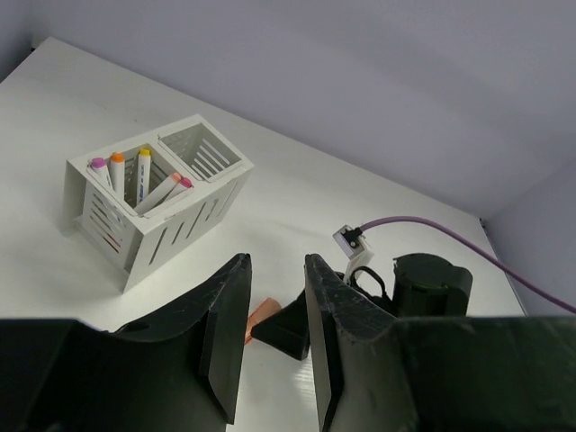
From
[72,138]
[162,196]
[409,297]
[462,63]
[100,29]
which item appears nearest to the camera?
[409,297]

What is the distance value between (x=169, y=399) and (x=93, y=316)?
382mm

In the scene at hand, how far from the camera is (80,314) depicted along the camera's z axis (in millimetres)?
374

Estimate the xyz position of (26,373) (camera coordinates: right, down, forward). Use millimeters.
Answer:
(-24, 14, 31)

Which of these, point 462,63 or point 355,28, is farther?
point 462,63

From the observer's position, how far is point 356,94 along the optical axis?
2.419 feet

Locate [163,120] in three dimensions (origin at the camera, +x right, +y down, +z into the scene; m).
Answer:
(-0.220, -0.175, 0.607)

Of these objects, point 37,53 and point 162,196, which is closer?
point 162,196

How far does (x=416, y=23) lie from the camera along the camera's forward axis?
0.634 m

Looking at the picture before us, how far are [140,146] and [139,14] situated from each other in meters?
0.348

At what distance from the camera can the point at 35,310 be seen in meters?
0.357

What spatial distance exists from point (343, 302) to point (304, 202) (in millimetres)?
574

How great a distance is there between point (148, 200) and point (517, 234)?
98.6cm

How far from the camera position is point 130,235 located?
1.145 feet

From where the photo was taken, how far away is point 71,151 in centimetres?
48.1

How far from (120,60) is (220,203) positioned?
40.3 centimetres

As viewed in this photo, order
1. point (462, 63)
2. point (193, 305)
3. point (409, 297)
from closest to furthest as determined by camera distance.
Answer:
point (193, 305) → point (409, 297) → point (462, 63)

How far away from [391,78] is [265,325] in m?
0.560

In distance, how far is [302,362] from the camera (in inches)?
18.35

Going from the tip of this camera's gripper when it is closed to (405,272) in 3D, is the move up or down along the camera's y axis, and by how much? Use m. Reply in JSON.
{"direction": "down", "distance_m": 0.033}

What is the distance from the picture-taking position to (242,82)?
703 mm

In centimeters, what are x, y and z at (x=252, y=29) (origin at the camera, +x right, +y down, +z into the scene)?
(-6.8, -34.4, 62.7)

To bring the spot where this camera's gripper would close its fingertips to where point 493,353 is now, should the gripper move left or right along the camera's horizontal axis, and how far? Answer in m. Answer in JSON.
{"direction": "right", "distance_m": 0.025}

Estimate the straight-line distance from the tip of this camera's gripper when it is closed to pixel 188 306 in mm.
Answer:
64

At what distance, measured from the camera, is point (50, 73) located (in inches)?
21.40

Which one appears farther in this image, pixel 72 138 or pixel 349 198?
pixel 349 198

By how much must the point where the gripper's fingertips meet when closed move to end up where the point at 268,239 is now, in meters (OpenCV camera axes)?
(-0.029, 0.014, 0.414)
